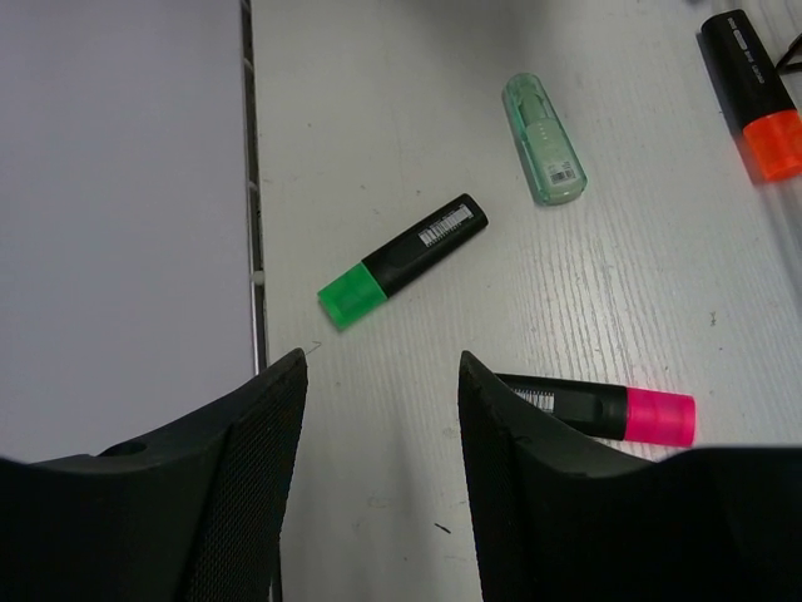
1. how far away is the pink highlighter at pixel [617, 413] from the camera in this shot
No need to be exact.
Its depth is about 0.24 metres.
2. How far does the camera sit from the orange-capped highlighter at pixel [765, 112]? No need to be exact.
0.26 metres, roughly.
3. Test item: indicate whether the orange-capped highlighter at pixel [765, 112] is located left or right of the gripper.
Right, as far as I can tell.
4. Is the pink highlighter at pixel [617, 413] sitting left or right of the fingertips?
From what I can see, right.
